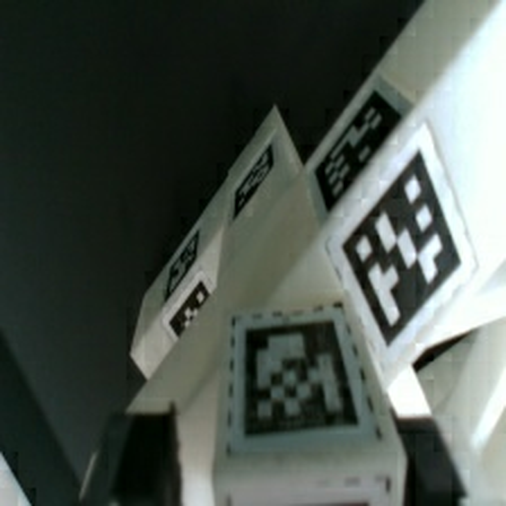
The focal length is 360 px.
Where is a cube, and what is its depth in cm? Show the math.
Location: (303, 419)
Opposite edges: (220, 405), (385, 405)
Size in the image = 385 - 220 = 165 px
Real size ≈ 2.9 cm
Distance = focal length * real size / size in the image = 360 * 2.9 / 165 = 6.3 cm
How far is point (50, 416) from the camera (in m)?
0.202
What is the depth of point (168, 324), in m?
0.151
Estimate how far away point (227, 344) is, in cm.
7.4
